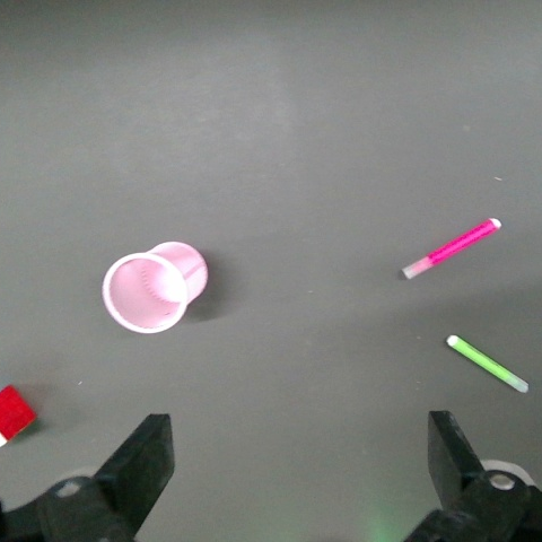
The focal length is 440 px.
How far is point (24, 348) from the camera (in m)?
0.589
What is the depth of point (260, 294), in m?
0.574
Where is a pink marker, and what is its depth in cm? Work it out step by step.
Location: (490, 225)
Opposite edges: (405, 275), (498, 221)
Size in pixels = sqrt((498 - 405)^2 + (275 - 221)^2) = 108 px
True size: about 13.4 cm
Depth = focal length * true size / size in pixels = 440 * 13.4 / 108 = 54.6 cm
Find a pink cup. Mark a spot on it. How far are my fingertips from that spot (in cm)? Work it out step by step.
Where the fingertips would meet: at (302, 441), depth: about 16.4 cm
Pink cup: at (149, 287), depth: about 56.1 cm
Ahead = object depth - fingertip depth = 56.1 - 16.4 = 39.7 cm
Right of the fingertips: about -22.1 cm
Down from the fingertips: about -4.7 cm
Distance = sqrt(ahead^2 + right^2 + down^2) = sqrt(39.7^2 + (-22.1)^2 + (-4.7)^2) = 45.7 cm
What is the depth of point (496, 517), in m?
0.092
